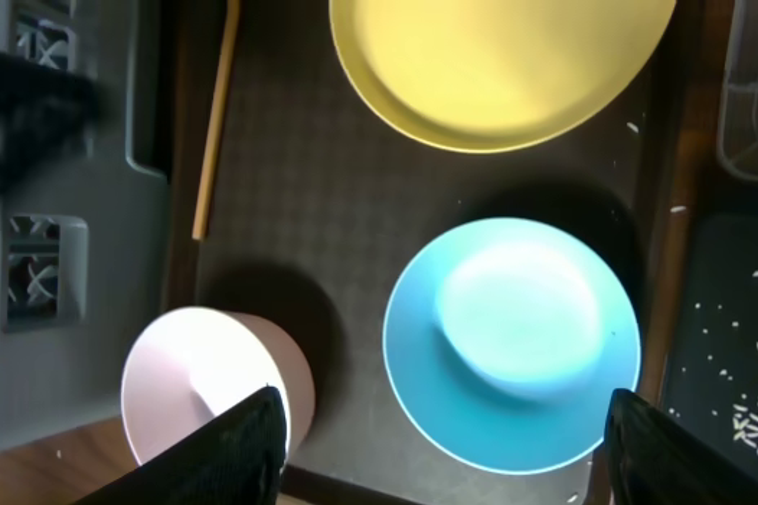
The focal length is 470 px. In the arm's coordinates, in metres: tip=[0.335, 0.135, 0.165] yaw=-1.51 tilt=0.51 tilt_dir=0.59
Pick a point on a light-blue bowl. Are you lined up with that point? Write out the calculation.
Light-blue bowl: pixel (512, 347)
Going straight down, the gripper lands at: (524, 322)
Error right in the picture ≈ -0.007 m
Error up in the picture ≈ -0.014 m
Picture right, in the arm's axes = (cos(yaw), sin(yaw)) = (cos(-1.51), sin(-1.51)) = (0.061, -0.998)
Picture up, in the arm's axes = (-sin(yaw), cos(yaw)) = (0.998, 0.061)
Move = error right · picture right + error up · picture up = -0.007 · (0.061, -0.998) + (-0.014) · (0.998, 0.061) = (-0.014, 0.006) m
Goal = tip + move = (0.335, 0.135) + (-0.014, 0.006) = (0.321, 0.141) m
Distance to move = √((-0.014)² + 0.006²) = 0.015 m
Lined up (within 0.02 m)? 0.015 < 0.02, so yes
